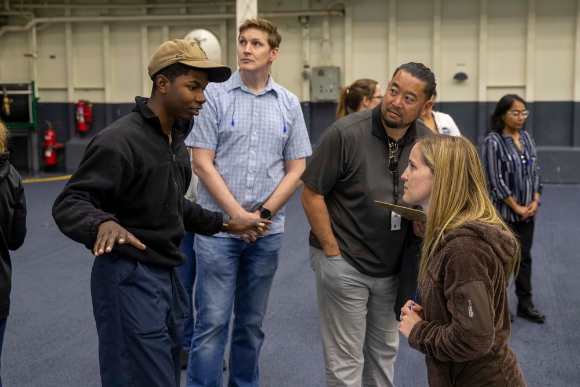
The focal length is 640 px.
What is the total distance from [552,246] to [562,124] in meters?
5.89

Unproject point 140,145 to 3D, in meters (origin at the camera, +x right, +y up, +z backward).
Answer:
(-0.50, 0.16, -2.15)

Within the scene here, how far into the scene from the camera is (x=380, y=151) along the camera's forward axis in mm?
2771

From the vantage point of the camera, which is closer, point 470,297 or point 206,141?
point 470,297

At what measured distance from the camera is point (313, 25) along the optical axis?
41.1 ft

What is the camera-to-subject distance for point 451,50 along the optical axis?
39.5 feet

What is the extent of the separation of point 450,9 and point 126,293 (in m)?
11.1

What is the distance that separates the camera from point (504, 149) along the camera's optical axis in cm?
447

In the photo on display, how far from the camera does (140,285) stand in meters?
2.12

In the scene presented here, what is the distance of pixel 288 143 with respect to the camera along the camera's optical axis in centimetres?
324

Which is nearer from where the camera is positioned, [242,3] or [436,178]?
[436,178]

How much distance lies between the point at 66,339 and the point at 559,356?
310 cm

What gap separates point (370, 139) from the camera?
109 inches

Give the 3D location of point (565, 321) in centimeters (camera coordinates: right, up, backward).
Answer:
(193, -90, -451)

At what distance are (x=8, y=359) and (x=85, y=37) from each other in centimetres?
1083

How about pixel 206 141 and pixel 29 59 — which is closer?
pixel 206 141

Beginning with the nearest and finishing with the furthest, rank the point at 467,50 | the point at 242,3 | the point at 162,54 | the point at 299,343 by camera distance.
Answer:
the point at 162,54 < the point at 299,343 < the point at 242,3 < the point at 467,50

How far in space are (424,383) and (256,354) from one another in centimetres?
103

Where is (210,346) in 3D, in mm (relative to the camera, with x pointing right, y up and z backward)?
(-372, -716, -3027)

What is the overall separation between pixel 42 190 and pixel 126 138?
9.64 m

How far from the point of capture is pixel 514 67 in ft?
38.9

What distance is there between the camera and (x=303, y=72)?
12.5m

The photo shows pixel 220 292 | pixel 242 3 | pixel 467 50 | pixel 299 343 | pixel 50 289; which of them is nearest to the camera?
pixel 220 292
